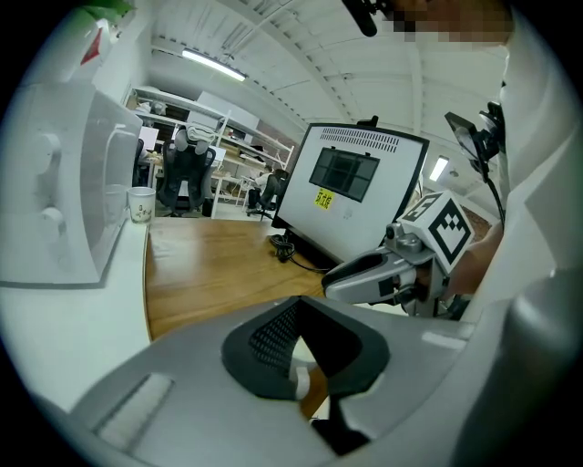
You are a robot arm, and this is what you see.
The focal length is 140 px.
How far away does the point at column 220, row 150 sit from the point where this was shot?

1.939 metres

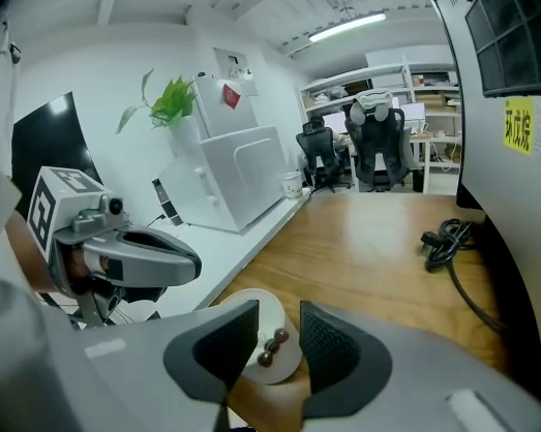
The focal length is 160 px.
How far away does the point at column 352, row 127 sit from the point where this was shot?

1.222 metres

